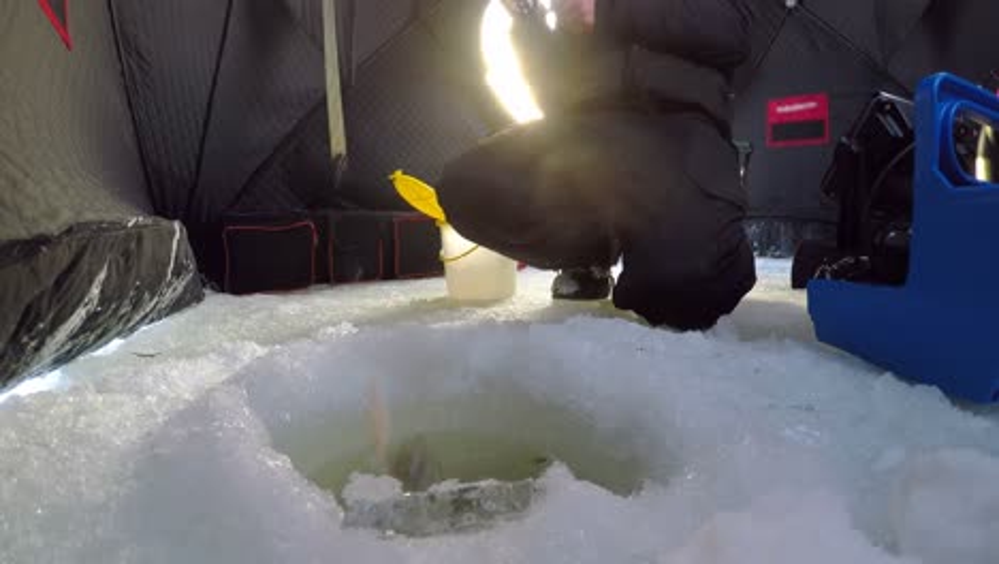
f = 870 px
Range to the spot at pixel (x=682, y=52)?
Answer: About 2.10 m from the camera.
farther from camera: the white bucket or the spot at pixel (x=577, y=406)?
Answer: The white bucket is further away.
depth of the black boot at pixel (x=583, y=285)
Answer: Somewhere near 2.49 m.
